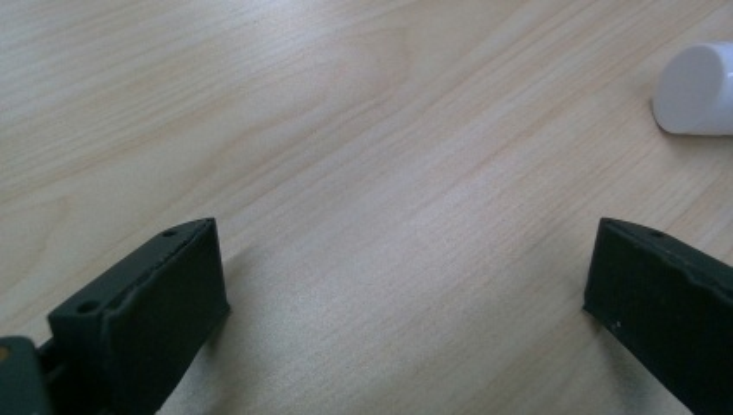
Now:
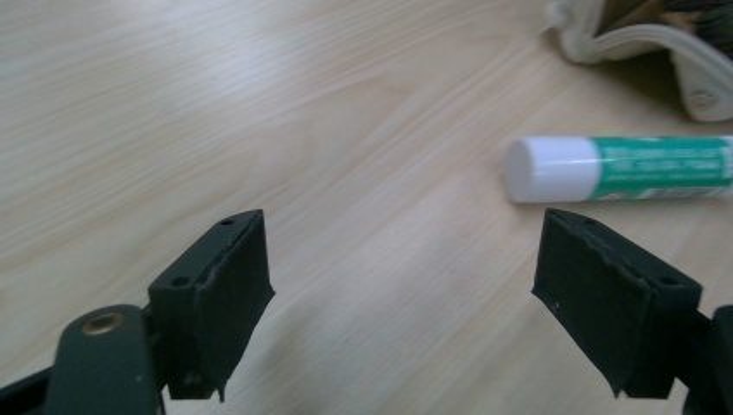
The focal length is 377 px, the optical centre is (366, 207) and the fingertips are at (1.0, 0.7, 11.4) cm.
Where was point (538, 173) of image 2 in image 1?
[727, 89]
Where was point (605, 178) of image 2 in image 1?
out of view
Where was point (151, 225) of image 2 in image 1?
[223, 136]
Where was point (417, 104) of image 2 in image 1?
[536, 13]
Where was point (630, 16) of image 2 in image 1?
out of view
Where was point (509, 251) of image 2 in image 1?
[664, 193]
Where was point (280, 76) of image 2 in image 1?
out of view
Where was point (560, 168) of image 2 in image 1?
out of view
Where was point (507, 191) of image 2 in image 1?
[657, 120]
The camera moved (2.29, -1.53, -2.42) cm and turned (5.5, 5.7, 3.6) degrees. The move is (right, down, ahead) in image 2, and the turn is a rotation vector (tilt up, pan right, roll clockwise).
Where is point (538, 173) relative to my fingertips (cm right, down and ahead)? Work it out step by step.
Match in image 1: (727, 89)
Lens distortion: small
Corrected for the turn = (727, 89) rotated by (-5.5, -5.7, -3.6) degrees = (647, 117)
Shift in x = 647 - 538 = 109 px
Pixels from centre = 647 - 366 = 281 px
Depth = (focal length * move right - pixels from centre * move ahead) / shift = (377 * 2.29 - 281 * (-2.42)) / 109 = (863.33 - (-680.02)) / 109 = 1543.35 / 109 = 14.2 cm
Right of the camera = (x - centre x) * depth / focal length = (538 - 366) * 14.2 / 377 = 6.5 cm
Down from the camera = (y - centre y) * depth / focal length = (173 - 207) * 14.2 / 377 = -1.3 cm
Offset = (right, down, depth) - fingertips = (6.5, -1.3, 14.2) - (1.0, 0.7, 11.4) = (5.5, -2.0, 2.8) cm
Between the fingers? no
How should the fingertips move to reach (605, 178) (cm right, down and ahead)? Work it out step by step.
Match in image 1: out of view, so can't triangulate
Depth ≈ 13.8 cm
Right of the camera ≈ 8.9 cm
Down from the camera ≈ -1.1 cm
Offset = (right, down, depth) - fingertips = (8.9, -1.1, 13.8) - (1.0, 0.7, 11.4) = (7.9, -1.8, 2.4) cm
Between the fingers? no
